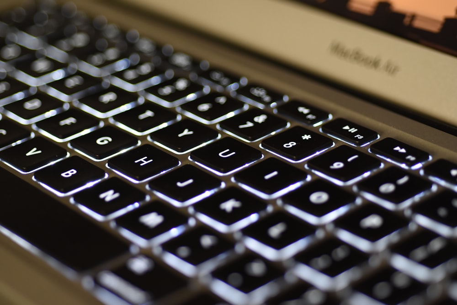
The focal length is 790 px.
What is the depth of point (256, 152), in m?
0.21
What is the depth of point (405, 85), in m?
0.23
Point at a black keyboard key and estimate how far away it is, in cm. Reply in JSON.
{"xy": [344, 163], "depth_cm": 20.3}
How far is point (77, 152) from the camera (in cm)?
21.3
